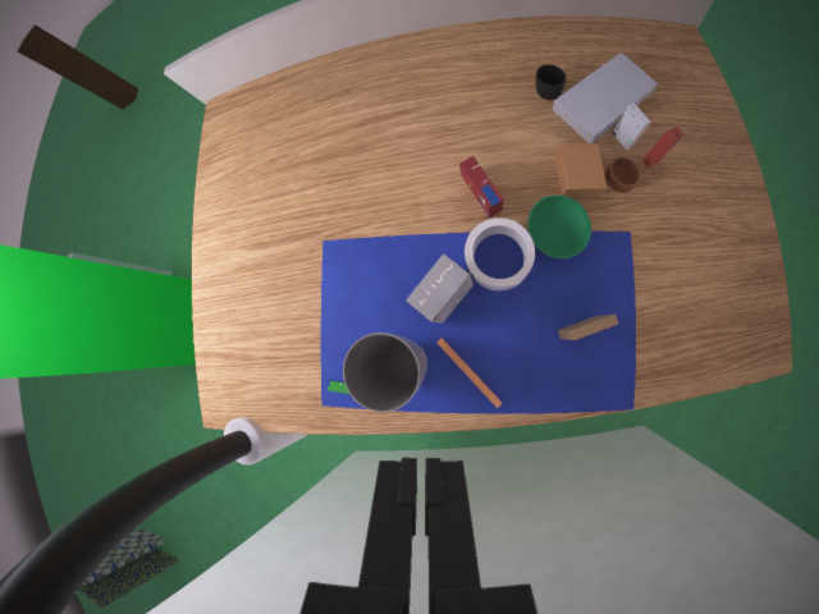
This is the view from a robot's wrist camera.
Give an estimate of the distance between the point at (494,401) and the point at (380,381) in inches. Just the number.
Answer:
7
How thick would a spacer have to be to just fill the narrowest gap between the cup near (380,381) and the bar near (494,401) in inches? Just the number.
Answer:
1
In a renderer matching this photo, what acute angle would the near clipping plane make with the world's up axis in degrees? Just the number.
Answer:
77
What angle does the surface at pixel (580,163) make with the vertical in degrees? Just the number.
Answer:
90
